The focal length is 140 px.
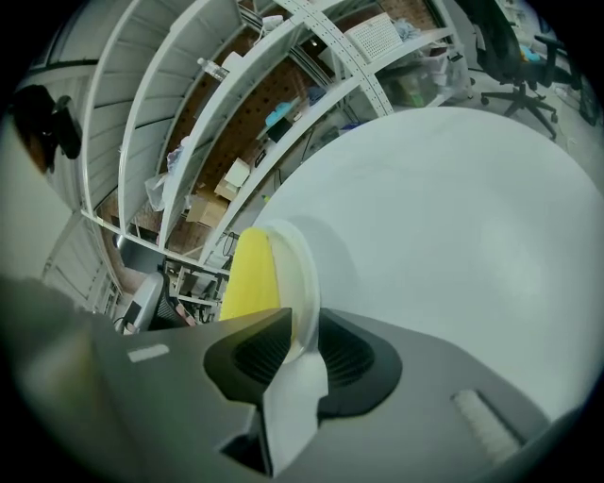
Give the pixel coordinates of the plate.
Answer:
(299, 273)

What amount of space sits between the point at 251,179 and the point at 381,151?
2.805ft

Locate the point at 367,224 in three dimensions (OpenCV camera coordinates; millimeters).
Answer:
(50, -12, 106)

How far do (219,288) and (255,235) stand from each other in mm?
2470

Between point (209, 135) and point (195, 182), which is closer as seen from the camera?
point (209, 135)

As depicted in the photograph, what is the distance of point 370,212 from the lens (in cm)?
10.8

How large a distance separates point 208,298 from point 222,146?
2.774 m

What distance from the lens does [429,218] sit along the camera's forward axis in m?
0.075

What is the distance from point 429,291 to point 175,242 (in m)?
2.556

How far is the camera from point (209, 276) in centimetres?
223.4

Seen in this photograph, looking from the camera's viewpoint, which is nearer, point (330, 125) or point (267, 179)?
point (330, 125)

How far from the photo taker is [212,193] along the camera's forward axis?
907 mm

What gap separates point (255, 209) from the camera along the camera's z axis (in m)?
1.588

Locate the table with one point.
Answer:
(452,217)

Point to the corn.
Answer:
(250, 273)

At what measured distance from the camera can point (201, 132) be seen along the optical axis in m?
0.521

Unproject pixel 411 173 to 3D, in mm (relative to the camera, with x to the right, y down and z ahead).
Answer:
(87, -53, 92)

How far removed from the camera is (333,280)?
109 mm

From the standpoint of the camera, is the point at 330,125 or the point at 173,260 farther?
the point at 173,260

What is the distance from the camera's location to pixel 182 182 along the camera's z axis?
75.6 cm
